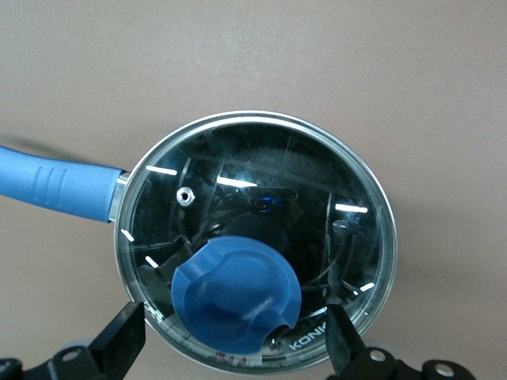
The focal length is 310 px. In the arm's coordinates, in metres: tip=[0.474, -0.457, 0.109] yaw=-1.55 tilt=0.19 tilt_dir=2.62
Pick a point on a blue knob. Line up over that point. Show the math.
Blue knob: at (238, 292)
Where the gripper would land: (236, 309)
Error right in the image ~ 0.003 m
Error up in the image ~ 0.020 m
Image right, in the arm's axes = (cos(yaw), sin(yaw)) = (cos(-1.55), sin(-1.55)) = (0.021, -1.000)
Image up, in the arm's axes = (-sin(yaw), cos(yaw)) = (1.000, 0.021)
Move = error right * image right + error up * image up = 0.003 * (0.021, -1.000) + 0.020 * (1.000, 0.021) = (0.020, -0.003) m
New position = tip + move = (0.474, -0.457) + (0.020, -0.003) = (0.494, -0.460) m
Distance to move = sqrt(0.020**2 + (-0.003)**2) = 0.02022 m
Lined up before the move (within 0.02 m)? 0.02022 >= 0.02, so no
